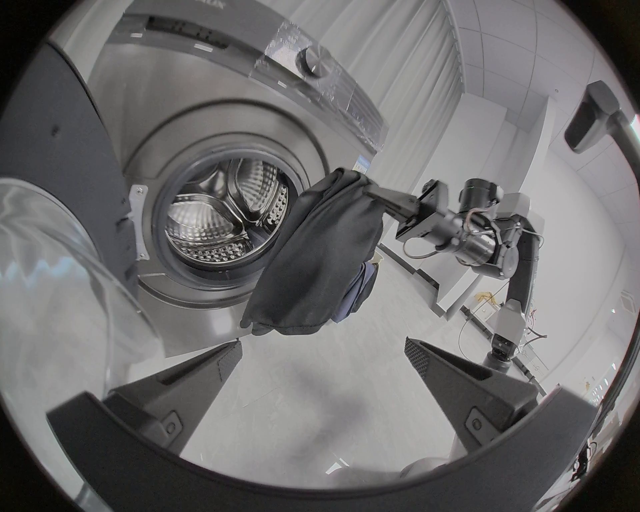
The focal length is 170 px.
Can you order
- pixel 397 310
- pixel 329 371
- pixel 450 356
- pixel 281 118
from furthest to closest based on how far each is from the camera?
pixel 397 310
pixel 329 371
pixel 281 118
pixel 450 356

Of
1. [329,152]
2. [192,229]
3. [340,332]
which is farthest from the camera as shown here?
[340,332]

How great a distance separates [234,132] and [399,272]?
2388mm

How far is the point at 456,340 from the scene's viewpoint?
136.2 centimetres

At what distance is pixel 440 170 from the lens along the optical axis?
191.1 cm

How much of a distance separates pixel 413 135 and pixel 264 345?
2069mm

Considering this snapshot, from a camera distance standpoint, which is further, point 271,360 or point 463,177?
point 463,177

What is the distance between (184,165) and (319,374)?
30.21 inches

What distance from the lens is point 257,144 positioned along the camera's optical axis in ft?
0.824

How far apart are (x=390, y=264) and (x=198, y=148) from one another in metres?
2.495

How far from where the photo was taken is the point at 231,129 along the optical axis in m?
0.211

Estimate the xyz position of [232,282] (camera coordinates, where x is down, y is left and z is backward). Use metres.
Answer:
(0.066, 0.220, -0.403)

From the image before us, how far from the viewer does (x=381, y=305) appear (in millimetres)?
1291

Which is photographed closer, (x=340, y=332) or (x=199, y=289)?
(x=199, y=289)

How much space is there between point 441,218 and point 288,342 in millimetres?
710

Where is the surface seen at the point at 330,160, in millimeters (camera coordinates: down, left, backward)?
(-217, -23, -360)

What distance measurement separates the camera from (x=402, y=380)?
0.734 meters

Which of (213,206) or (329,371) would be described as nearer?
(213,206)

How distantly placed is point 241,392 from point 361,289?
665 millimetres

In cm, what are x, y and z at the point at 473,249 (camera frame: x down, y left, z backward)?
(-1.0, -22.7, -20.4)

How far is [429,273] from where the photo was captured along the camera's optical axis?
7.646ft

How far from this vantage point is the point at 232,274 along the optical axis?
419 millimetres

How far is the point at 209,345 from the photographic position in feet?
1.601
